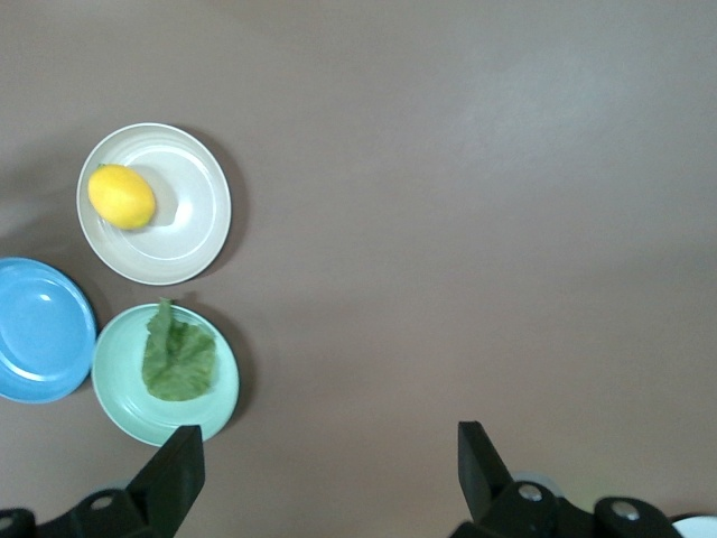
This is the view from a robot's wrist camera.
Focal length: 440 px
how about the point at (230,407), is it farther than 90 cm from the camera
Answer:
no
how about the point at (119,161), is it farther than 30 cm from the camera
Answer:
yes
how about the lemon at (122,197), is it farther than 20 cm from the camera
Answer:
yes
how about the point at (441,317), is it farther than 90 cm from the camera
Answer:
no
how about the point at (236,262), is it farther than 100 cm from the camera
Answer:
no
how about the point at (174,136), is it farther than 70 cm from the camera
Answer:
no
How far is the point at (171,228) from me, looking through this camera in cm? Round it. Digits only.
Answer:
55
